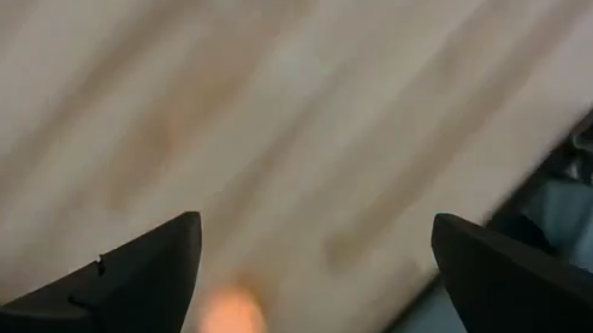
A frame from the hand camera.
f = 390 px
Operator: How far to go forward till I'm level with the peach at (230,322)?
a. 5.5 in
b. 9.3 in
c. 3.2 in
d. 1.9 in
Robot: a.
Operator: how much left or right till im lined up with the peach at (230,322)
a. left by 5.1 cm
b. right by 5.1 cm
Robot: a.
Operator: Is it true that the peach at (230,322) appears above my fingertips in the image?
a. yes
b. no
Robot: b.
